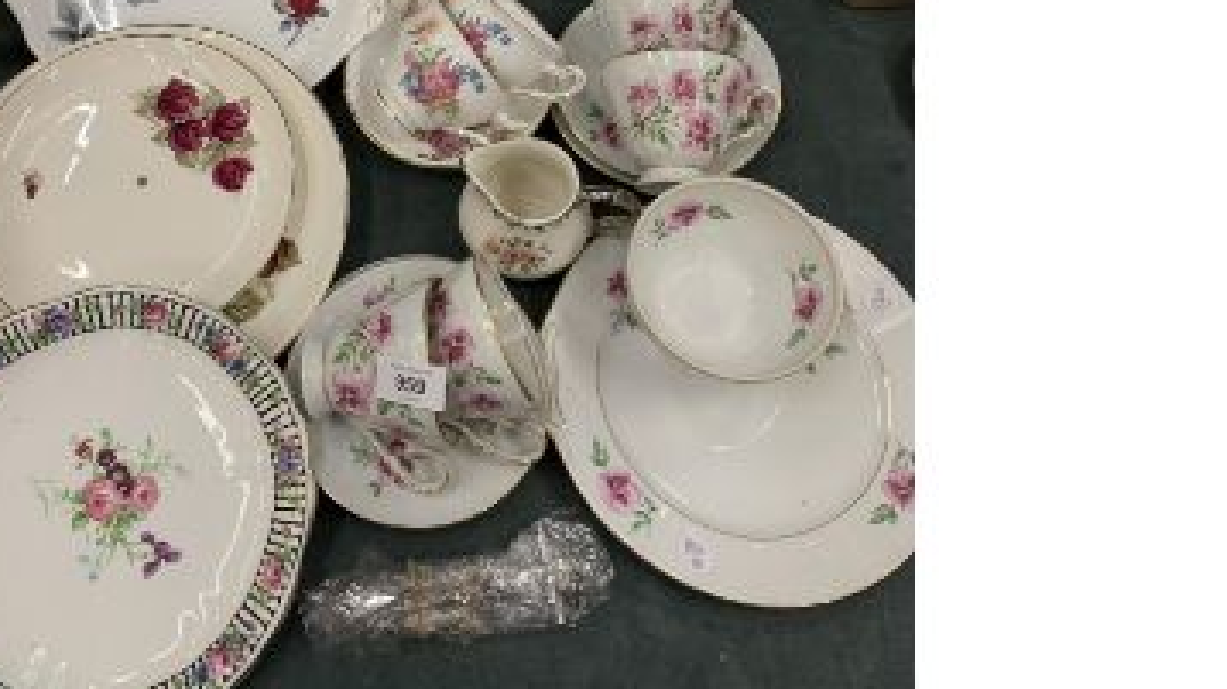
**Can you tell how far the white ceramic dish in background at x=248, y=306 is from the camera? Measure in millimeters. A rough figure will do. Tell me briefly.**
Approximately 1094 mm.

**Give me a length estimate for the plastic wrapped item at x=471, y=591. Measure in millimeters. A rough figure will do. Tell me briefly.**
About 185 mm, I think.

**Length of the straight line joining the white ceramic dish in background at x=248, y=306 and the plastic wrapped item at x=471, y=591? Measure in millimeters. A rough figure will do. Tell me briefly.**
Estimated: 217 mm.

